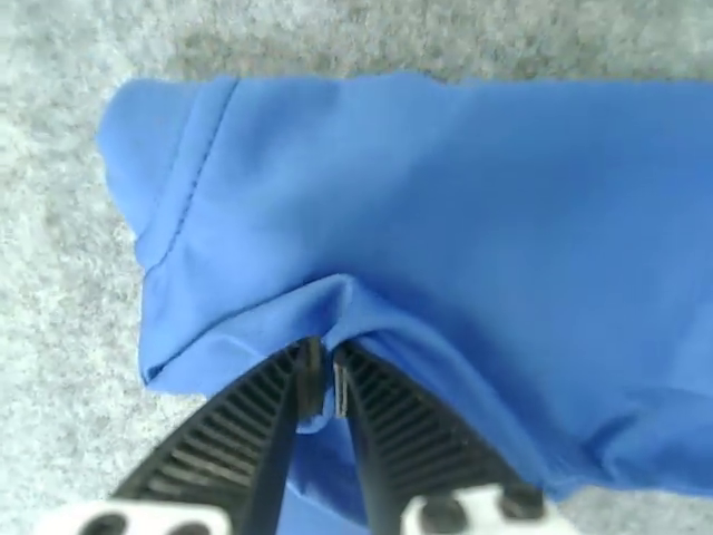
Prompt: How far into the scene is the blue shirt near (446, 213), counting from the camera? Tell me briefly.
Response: About 5.6 inches.

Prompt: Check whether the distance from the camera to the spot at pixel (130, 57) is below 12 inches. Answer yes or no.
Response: Yes.

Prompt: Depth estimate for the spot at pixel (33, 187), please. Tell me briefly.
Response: Around 5.8 inches.

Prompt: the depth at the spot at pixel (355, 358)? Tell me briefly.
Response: Its depth is about 4.8 inches.

